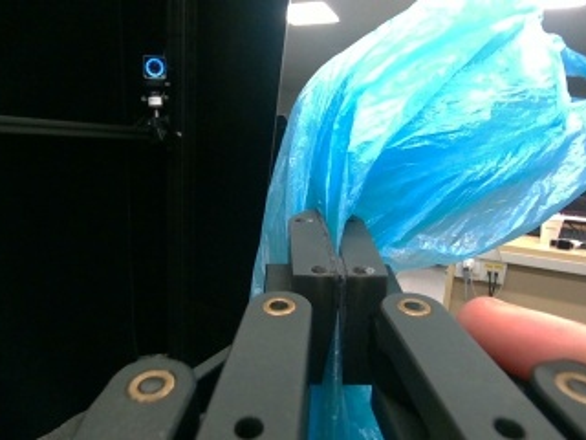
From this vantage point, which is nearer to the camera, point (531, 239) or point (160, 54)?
point (160, 54)

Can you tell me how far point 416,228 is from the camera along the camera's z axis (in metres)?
0.141

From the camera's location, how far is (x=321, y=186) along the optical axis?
4.72 inches

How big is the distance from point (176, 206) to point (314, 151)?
4.432ft

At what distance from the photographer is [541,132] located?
14.4 cm

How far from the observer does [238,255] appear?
1410 mm

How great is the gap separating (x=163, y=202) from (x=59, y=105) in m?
0.481

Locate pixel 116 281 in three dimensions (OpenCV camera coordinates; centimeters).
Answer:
(-58.9, 20.4, 131.4)

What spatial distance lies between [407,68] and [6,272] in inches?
46.15

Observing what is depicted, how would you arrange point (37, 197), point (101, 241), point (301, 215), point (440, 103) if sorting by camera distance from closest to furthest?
point (301, 215), point (440, 103), point (37, 197), point (101, 241)

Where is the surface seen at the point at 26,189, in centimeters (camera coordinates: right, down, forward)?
(-68.2, -7.8, 100.3)

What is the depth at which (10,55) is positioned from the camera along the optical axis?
0.928 metres

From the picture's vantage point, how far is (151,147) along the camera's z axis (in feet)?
4.415

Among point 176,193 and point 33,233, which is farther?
point 176,193

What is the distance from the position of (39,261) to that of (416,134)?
3.938ft

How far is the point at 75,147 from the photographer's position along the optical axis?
1.100 m

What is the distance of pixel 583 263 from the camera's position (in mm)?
1332
